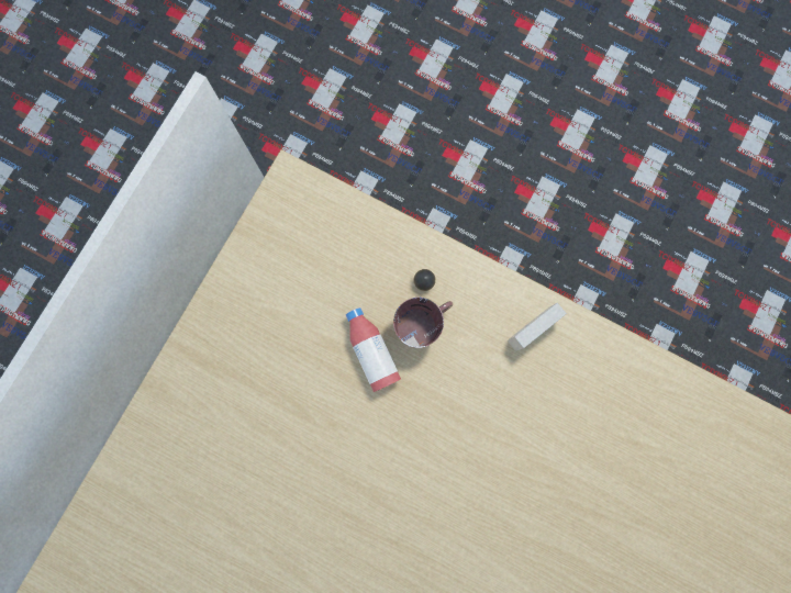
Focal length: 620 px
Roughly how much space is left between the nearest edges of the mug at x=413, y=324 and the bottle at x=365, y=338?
26 millimeters
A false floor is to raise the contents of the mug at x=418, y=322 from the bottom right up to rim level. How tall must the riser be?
86 millimeters
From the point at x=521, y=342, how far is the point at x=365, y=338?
263 millimeters
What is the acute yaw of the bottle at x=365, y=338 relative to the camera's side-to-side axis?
65°
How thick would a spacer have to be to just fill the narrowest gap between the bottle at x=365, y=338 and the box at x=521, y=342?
202 millimeters
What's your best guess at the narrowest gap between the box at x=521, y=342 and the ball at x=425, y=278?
162 millimeters
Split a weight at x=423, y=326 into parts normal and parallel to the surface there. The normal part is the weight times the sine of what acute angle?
90°
